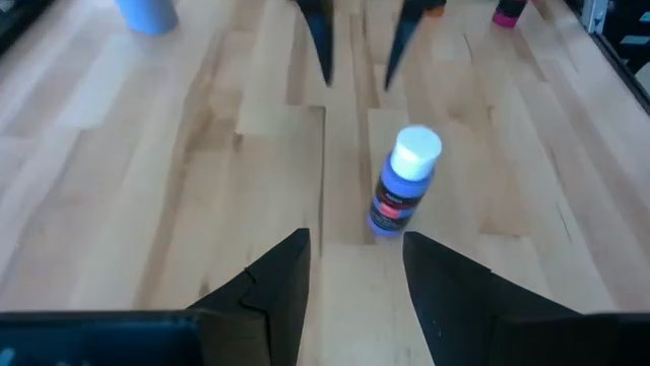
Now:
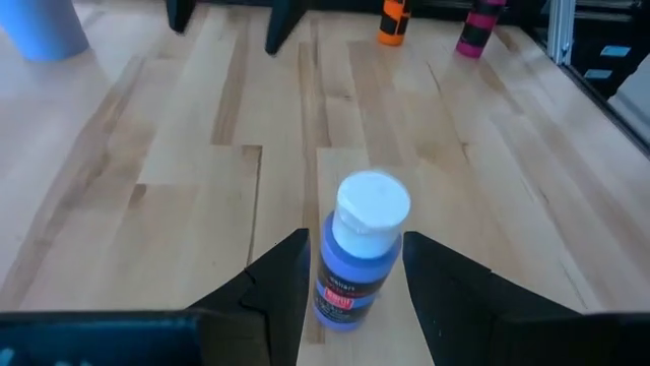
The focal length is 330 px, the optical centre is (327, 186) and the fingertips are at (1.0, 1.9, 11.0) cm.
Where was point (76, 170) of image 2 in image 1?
[191, 122]
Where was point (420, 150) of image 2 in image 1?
[451, 112]
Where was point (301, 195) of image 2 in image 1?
[356, 146]
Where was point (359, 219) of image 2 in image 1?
[409, 153]
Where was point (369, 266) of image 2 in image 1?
[412, 186]
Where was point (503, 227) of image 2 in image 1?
[514, 176]
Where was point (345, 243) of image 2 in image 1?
[398, 169]
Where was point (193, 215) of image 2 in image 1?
[278, 158]
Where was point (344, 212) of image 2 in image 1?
[400, 149]
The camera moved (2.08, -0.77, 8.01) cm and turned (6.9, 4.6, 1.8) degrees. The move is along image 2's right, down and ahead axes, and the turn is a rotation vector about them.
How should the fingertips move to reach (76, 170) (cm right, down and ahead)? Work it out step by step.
Match in image 1: (191, 122)
Lens distortion: small
With the camera's turn undone = (191, 122) rotated by (-6.9, -4.6, -1.8) degrees = (160, 166)
Shift in x = 160 - 76 = 84 px
Pixels from centre = 160 - 327 = -167 px
Depth = (focal length * move right - pixels from centre * move ahead) / shift = (330 * 2.08 - (-167) * 8.01) / 84 = (686.4 - (-1337.67)) / 84 = 2024.07 / 84 = 24.1 cm
Right of the camera ~ -18.6 cm
Down from the camera ~ -1.2 cm
From the fingertips = (right, down, depth) - fingertips = (-18.6, -1.2, 24.1) - (1.0, 1.9, 11.0) = (-19.6, -3.1, 13.1) cm
Would the fingertips close on that exact spot? no
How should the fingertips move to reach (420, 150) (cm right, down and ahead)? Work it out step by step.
Match in image 1: (451, 112)
Lens distortion: small
With the camera's turn undone = (451, 112) rotated by (-6.9, -4.6, -1.8) degrees = (418, 151)
Shift in x = 418 - 420 = -2 px, too small to triangulate
Estimated depth ~ 28.8 cm
Right of the camera = (x - centre x) * depth / focal length = (420 - 327) * 28.8 / 330 = 8.1 cm
Down from the camera = (y - centre y) * depth / focal length = (150 - 186) * 28.8 / 330 = -3.1 cm
From the fingertips = (right, down, depth) - fingertips = (8.1, -3.1, 28.8) - (1.0, 1.9, 11.0) = (7.1, -5.0, 17.8) cm
Would the fingertips close on that exact spot? no
